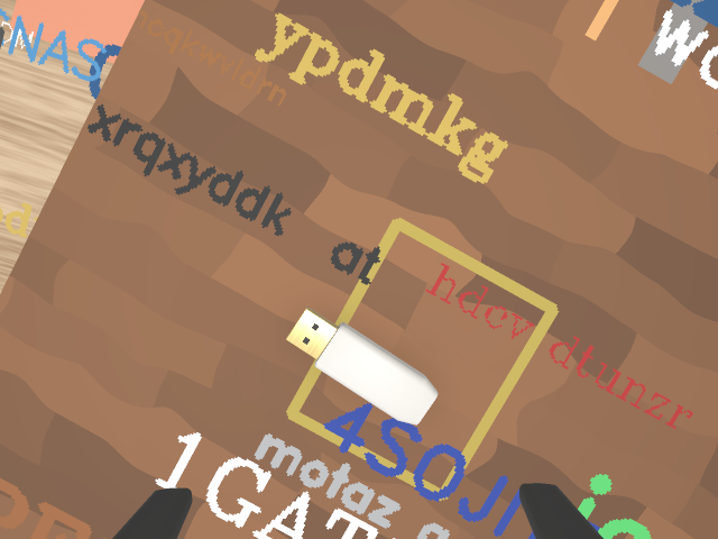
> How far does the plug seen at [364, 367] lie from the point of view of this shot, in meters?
0.176 m
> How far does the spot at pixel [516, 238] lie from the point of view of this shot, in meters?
0.180 m
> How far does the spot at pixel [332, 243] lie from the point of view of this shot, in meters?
0.182 m
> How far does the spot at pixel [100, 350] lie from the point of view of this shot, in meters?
0.186 m
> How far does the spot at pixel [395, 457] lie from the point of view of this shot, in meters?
0.188 m
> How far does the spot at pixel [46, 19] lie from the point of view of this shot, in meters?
0.178 m
